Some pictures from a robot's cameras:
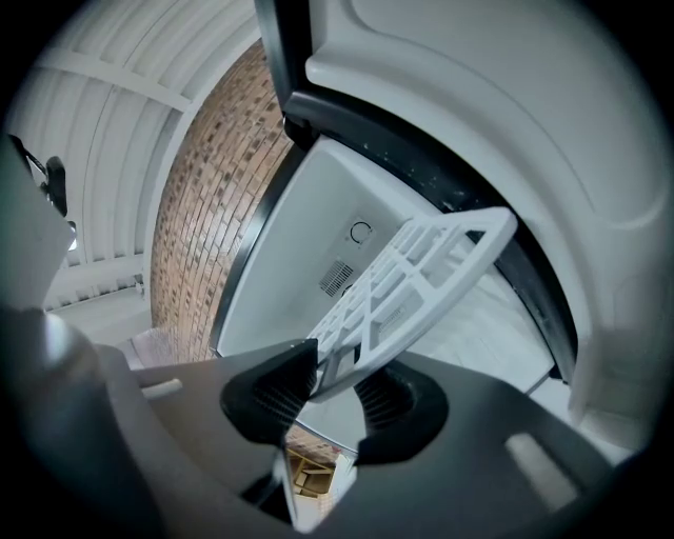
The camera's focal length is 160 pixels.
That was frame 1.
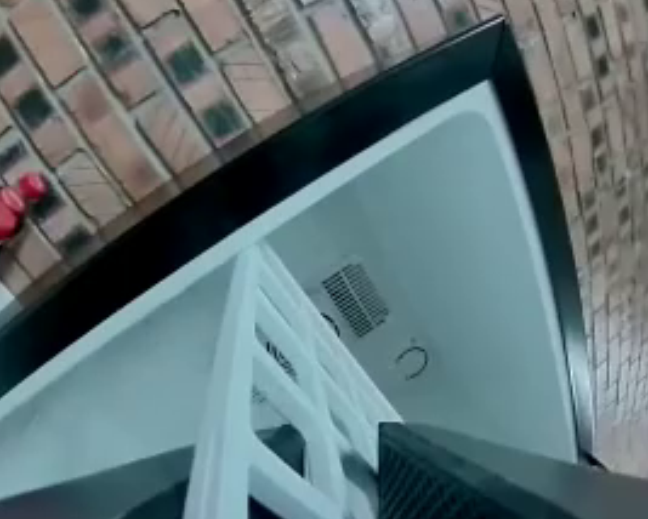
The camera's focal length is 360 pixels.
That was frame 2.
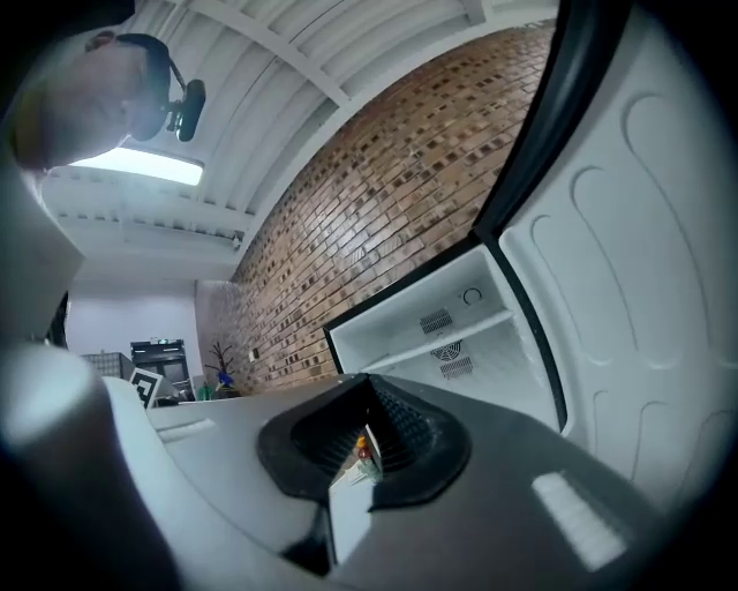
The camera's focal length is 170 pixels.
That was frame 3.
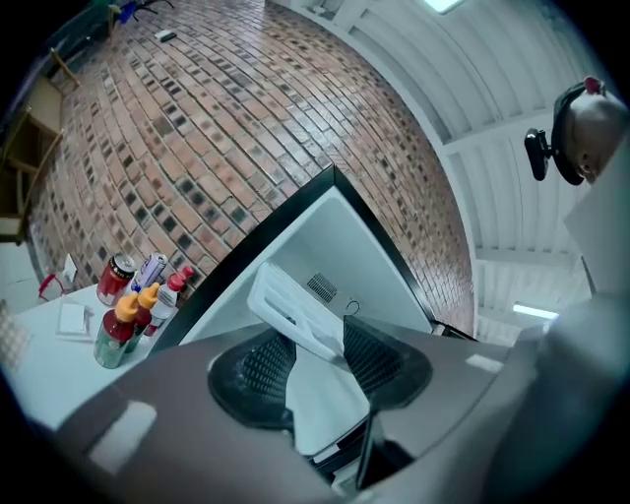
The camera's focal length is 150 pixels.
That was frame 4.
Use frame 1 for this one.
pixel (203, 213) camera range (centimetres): 62.7
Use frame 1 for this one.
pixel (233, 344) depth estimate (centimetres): 25.3
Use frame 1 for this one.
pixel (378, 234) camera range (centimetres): 32.2
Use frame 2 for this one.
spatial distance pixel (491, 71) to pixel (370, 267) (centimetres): 26.7
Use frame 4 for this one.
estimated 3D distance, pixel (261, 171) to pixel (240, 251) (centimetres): 41.6
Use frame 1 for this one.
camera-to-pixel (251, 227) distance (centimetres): 16.0
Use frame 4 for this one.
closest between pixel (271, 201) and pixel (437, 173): pixel (271, 201)
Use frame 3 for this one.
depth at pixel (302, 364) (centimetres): 101.5
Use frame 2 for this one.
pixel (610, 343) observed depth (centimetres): 88.7
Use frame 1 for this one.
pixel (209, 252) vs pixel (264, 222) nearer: pixel (264, 222)
